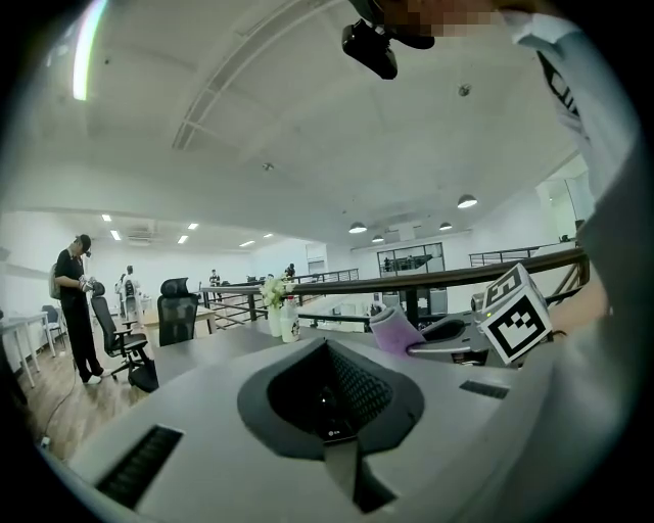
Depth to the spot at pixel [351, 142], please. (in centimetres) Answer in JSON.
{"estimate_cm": 262}
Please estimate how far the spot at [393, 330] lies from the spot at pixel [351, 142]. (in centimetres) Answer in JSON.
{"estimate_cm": 349}
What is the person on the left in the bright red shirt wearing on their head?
The shirt is black, not red; they're wearing a dark cap.
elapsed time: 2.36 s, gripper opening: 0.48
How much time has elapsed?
The elapsed time is 2.36 s.
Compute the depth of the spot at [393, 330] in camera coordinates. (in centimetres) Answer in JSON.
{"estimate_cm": 21}
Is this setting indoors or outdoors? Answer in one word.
Indoors
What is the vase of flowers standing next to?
The vase of flowers is next to a white bottle.
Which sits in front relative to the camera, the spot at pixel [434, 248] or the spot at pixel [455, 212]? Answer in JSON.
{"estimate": "spot at pixel [455, 212]"}
